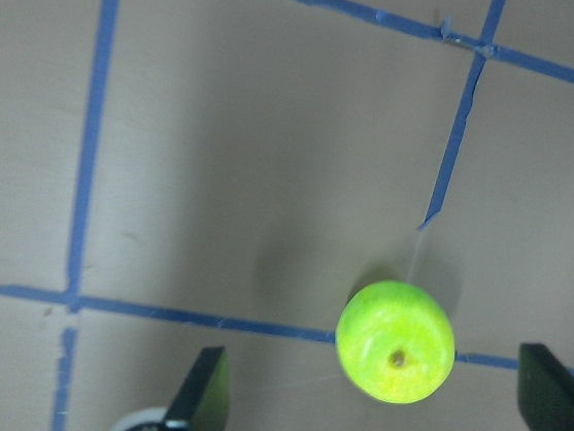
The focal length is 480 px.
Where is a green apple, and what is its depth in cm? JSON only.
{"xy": [395, 333], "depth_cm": 32.7}
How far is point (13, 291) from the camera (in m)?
0.347
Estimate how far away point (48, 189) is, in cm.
33.6
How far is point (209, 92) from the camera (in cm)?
33.6
